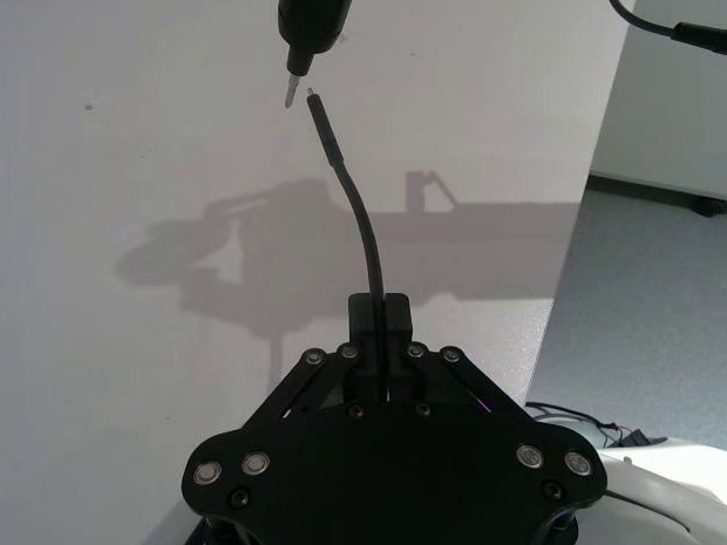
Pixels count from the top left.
Query: Depth-wise, the spot at (153, 121) or the spot at (7, 295): which comes first? Use a full sentence.
Result: Out of the spot at (153, 121) and the spot at (7, 295), closest to the camera is the spot at (7, 295).
Query: Can you tell how far the spot at (679, 322) is from the camera? Tell me briefly.
Result: The depth of the spot at (679, 322) is 108.8 centimeters.
Query: Nearer to camera: the spot at (399, 239), or the spot at (505, 485)? Use a full sentence.
Result: The spot at (399, 239) and the spot at (505, 485) differ in depth, and the closer of them is the spot at (505, 485).
Query: Depth to the spot at (94, 115), please. Use a full sentence.
Result: In this image, the depth of the spot at (94, 115) is roughly 31.1 centimeters.
Query: How far does the spot at (391, 417) lie from the point of view of this shot? Use a full sentence.
Result: The range from the camera to the spot at (391, 417) is 10.8 centimeters.
Query: Please determine how far apart the spot at (679, 322) and the spot at (391, 417) are. Use a full sentence.
Result: The 3D distance between the spot at (679, 322) and the spot at (391, 417) comes to 123.1 centimeters.
Query: Distance, the spot at (399, 239) to the spot at (7, 295)? Use a full sentence.
Result: The real-world distance between the spot at (399, 239) and the spot at (7, 295) is approximately 21.5 centimeters.
